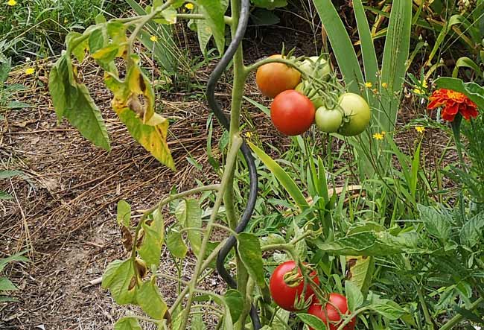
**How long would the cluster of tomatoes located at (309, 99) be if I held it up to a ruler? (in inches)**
5.5 in

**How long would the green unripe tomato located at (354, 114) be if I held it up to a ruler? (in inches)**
1.9 in

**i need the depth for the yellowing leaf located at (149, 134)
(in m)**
0.974 m

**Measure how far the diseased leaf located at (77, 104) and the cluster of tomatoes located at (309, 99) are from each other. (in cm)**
27.2 cm

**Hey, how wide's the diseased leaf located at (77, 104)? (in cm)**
4.1 cm

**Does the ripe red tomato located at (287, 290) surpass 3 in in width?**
nope

